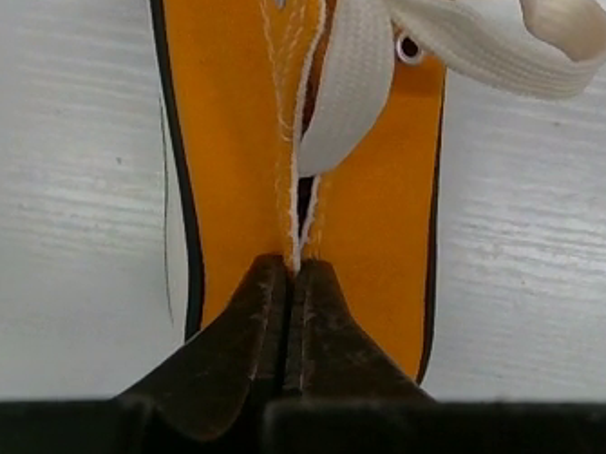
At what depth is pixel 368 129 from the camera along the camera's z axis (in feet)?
0.46

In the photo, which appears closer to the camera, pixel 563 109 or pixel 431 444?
pixel 431 444

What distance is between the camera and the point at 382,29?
12.9 cm

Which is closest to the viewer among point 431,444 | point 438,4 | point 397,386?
point 431,444

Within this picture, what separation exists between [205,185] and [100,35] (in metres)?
0.07

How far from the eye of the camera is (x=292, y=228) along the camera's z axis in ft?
0.46

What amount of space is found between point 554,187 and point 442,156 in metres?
0.03

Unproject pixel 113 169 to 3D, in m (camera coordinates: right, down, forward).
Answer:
(-0.054, -0.016, 0.201)

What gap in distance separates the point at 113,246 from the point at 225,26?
3.55 inches

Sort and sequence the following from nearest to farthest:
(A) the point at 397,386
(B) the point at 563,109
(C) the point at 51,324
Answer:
(A) the point at 397,386 < (B) the point at 563,109 < (C) the point at 51,324

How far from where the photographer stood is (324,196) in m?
0.15

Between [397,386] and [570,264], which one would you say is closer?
[397,386]

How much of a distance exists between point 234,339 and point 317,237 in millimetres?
53

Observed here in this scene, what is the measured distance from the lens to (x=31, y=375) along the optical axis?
22.0cm

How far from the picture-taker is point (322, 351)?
3.72 inches

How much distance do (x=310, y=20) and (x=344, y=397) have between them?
7.4 centimetres

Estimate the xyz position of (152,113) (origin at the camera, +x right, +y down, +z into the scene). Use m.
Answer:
(-0.041, -0.032, 0.196)

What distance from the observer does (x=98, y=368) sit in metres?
0.22

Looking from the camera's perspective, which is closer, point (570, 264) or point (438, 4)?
point (438, 4)

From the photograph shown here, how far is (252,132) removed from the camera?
14.3 centimetres

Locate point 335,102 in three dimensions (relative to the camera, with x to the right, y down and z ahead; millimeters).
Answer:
(6, -24, 135)

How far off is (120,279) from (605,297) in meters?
0.14

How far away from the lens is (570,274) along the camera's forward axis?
206mm
